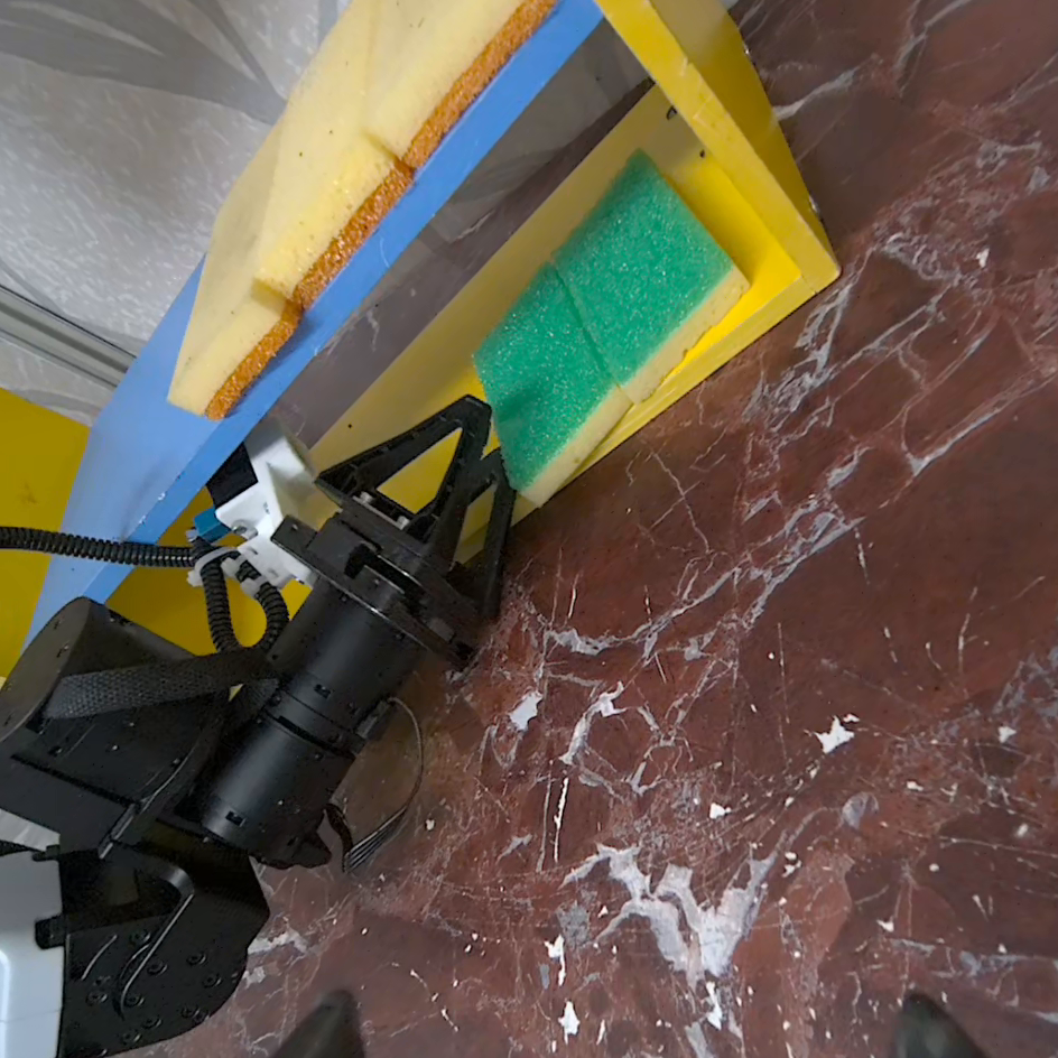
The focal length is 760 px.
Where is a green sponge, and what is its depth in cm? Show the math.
Pixel: (655, 284)
Endpoints: (582, 322), (703, 227)
Span in the image = sqrt((703 - 582)^2 + (322 - 227)^2) = 154 px
True span: about 6.9 cm
Depth = focal length * true span / span in the image = 760 * 6.9 / 154 = 34.1 cm
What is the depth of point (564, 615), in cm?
35.8
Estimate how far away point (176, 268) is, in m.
0.695
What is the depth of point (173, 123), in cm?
57.0
